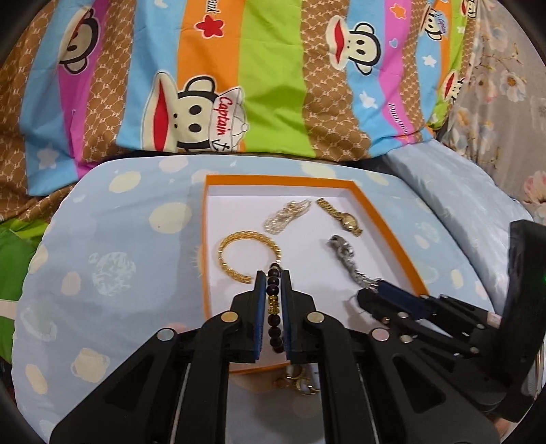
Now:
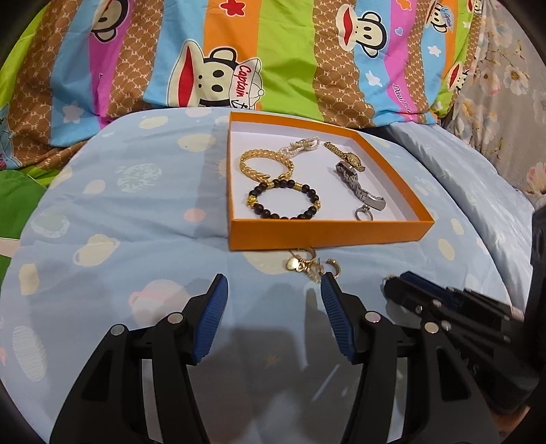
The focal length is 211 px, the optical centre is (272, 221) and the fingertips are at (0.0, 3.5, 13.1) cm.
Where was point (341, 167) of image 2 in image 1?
[335, 242]
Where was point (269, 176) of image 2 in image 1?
[250, 275]
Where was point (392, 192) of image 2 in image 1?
[391, 262]
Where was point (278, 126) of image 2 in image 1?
[263, 187]
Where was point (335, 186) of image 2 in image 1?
[328, 267]
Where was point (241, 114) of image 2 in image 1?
[218, 177]
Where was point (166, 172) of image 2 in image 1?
[139, 268]
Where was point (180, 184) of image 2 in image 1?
[156, 287]
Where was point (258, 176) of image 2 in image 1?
[238, 275]
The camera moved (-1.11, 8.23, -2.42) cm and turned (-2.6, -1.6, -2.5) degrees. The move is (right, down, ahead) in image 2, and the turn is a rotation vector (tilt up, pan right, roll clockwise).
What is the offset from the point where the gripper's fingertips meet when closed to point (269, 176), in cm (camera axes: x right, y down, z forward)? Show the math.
Match in image 1: (250, 275)
Lens distortion: small
Without the rotation = (250, 275) rotated by (2.6, 1.6, 2.5) degrees = (254, 264)
Shift in y = 264 − 176 = 88 px
Pixels from centre = 264 − 221 = 43 px
Depth = (focal length × move down − pixels from centre × move ahead) ÷ shift = (211 × 8.23 − 43 × (-2.42)) ÷ 88 = (1736.53 − (-104.06)) ÷ 88 = 1840.59 ÷ 88 = 20.9 cm
Right of the camera ≈ -0.4 cm
Down from the camera ≈ -4.6 cm
Offset = (right, down, depth) − fingertips = (-0.4, -4.6, 20.9) − (0.0, 3.5, 13.1) = (-0.4, -8.1, 7.8) cm
Is that point where the fingertips would close? no
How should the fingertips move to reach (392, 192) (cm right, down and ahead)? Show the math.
Match in image 1: (391, 262)
Lens distortion: too large to triangulate
Estimated depth ≈ 23.8 cm
Right of the camera ≈ 15.5 cm
Down from the camera ≈ -3.8 cm
Offset = (right, down, depth) − fingertips = (15.5, -3.8, 23.8) − (0.0, 3.5, 13.1) = (15.5, -7.3, 10.7) cm
Is that point where the fingertips would close? no
